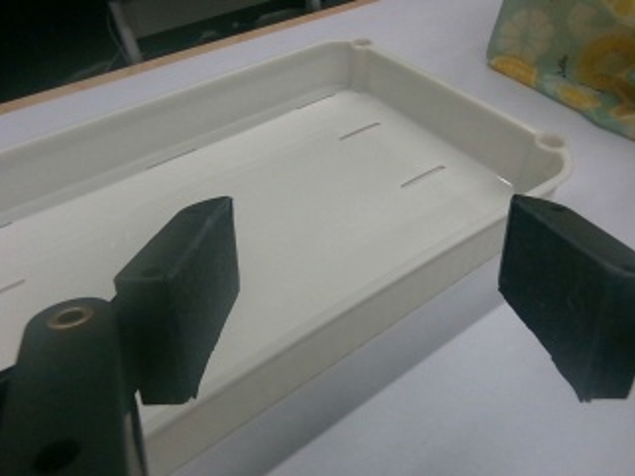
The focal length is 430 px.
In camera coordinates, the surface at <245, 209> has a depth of 10.0 in.
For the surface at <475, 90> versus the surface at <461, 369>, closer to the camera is the surface at <461, 369>.
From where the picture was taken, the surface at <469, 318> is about 7.7 in away.
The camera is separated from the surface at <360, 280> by 8.3 in.
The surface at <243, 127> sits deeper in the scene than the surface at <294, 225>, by 2.8 in.
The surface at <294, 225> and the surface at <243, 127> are 4.3 in apart.
